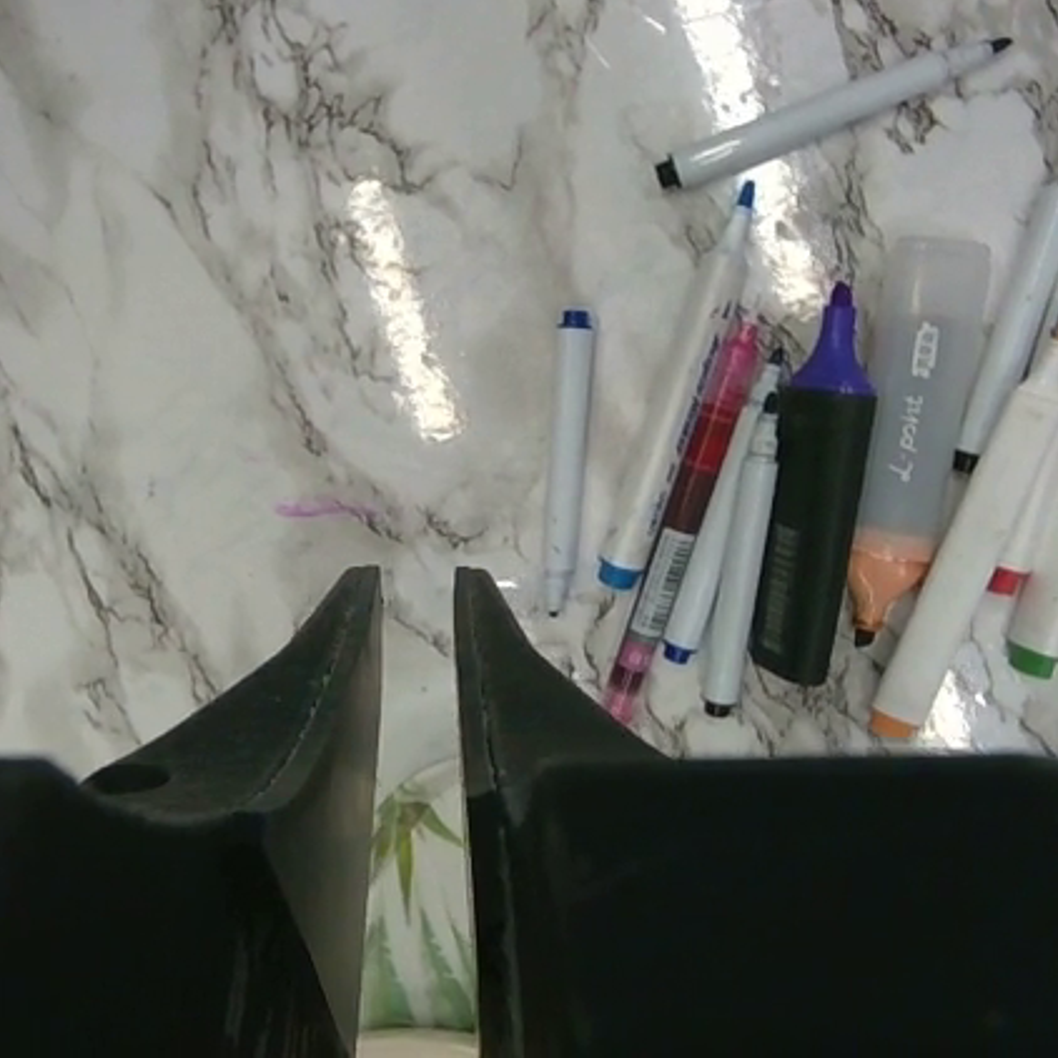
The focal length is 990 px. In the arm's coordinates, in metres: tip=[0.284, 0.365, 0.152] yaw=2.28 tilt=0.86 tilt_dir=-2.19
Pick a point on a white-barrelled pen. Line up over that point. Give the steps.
White-barrelled pen: at (577, 337)
Going straight down, the gripper lands at: (561, 513)
Gap right in the image ≈ 0.006 m
Gap up in the image ≈ 0.048 m
Image right, in the arm's axes = (cos(yaw), sin(yaw)) = (cos(2.28), sin(2.28)) = (-0.651, 0.759)
Image up, in the arm's axes = (-sin(yaw), cos(yaw)) = (-0.759, -0.651)
Move = gap right · image right + gap up · image up = 0.006 · (-0.651, 0.759) + 0.048 · (-0.759, -0.651) = (-0.040, -0.027) m
Goal = tip + move = (0.284, 0.365) + (-0.040, -0.027) = (0.244, 0.338) m
Distance to move = √((-0.040)² + (-0.027)²) = 0.048 m
Lined up before moving (within 0.02 m)? 0.048 ≥ 0.02, so no
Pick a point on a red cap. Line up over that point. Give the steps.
Red cap: at (1006, 582)
Going straight down, the gripper lands at: (561, 513)
Gap right in the image ≈ 0.111 m
Gap up in the image ≈ -0.015 m
Image right, in the arm's axes = (cos(yaw), sin(yaw)) = (cos(2.28), sin(2.28)) = (-0.651, 0.759)
Image up, in the arm's axes = (-sin(yaw), cos(yaw)) = (-0.759, -0.651)
Move = gap right · image right + gap up · image up = 0.111 · (-0.651, 0.759) + (-0.015) · (-0.759, -0.651) = (-0.061, 0.094) m
Goal = tip + move = (0.284, 0.365) + (-0.061, 0.094) = (0.223, 0.459) m
Distance to move = √((-0.061)² + 0.094²) = 0.112 m
Lined up before moving (within 0.02 m)? 0.112 ≥ 0.02, so no
